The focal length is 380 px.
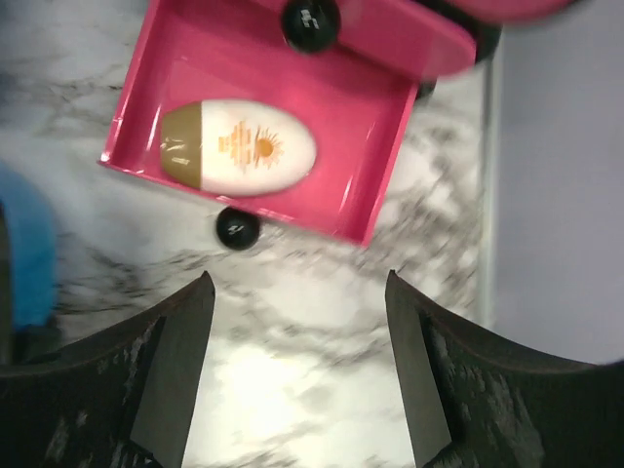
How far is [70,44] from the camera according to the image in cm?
24.4

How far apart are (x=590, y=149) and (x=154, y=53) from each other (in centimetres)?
30.3

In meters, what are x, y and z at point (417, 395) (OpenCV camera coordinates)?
(0.029, 0.044, 0.105)

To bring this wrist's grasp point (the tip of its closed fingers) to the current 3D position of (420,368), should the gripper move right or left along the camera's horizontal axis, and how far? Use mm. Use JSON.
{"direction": "right", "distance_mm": 35}

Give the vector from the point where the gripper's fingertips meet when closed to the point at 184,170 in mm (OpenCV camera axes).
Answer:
(-72, -59, 79)

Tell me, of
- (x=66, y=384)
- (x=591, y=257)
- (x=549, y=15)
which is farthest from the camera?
(x=591, y=257)

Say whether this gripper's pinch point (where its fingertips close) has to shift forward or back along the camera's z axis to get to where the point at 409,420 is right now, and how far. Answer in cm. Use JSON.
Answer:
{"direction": "back", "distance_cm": 3.4}

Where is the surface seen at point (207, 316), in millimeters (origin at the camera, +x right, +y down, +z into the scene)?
(-39, 29, 139)

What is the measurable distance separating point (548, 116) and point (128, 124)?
0.31 meters

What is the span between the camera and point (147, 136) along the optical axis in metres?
0.24

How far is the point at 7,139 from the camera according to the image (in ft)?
0.78

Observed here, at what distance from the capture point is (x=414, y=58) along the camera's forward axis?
8.26 inches

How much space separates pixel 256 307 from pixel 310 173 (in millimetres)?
104

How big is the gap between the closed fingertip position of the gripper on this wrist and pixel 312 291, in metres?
0.14

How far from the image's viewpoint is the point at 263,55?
261 mm

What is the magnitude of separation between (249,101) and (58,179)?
133mm

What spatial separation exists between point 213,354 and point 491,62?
33.1 cm

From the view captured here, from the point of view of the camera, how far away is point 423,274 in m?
0.31

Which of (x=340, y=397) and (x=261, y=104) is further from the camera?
(x=340, y=397)

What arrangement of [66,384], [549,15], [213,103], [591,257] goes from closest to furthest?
1. [66,384]
2. [549,15]
3. [213,103]
4. [591,257]

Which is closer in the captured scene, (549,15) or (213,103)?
(549,15)

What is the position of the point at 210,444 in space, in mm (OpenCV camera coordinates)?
(-74, 148, 270)

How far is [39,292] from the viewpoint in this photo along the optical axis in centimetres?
17.2

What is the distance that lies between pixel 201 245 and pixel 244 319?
0.06 m

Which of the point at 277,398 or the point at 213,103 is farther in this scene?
the point at 277,398

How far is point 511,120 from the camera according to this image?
33.4cm

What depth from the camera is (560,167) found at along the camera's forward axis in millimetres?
294
